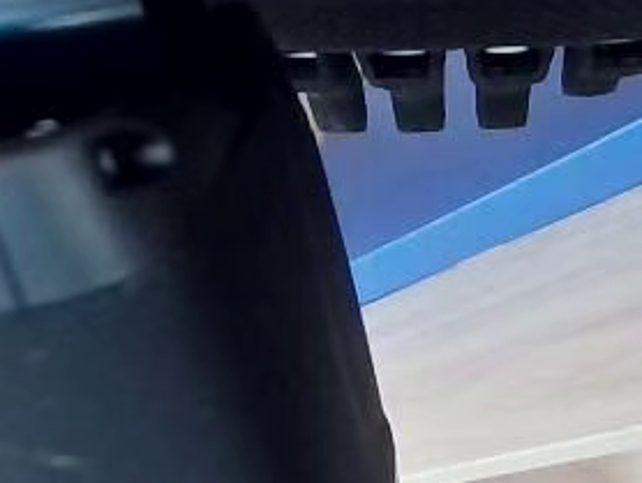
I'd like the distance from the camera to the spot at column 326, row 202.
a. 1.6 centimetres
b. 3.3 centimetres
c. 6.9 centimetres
c. 6.9 centimetres

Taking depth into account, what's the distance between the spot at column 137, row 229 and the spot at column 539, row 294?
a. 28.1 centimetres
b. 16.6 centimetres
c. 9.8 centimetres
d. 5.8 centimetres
a. 28.1 centimetres

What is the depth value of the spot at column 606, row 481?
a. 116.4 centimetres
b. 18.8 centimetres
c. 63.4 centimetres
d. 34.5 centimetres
c. 63.4 centimetres

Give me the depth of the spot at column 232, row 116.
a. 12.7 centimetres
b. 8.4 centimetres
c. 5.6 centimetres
c. 5.6 centimetres

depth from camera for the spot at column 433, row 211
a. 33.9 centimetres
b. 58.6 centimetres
a. 33.9 centimetres

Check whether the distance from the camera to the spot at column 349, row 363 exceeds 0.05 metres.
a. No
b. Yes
b. Yes

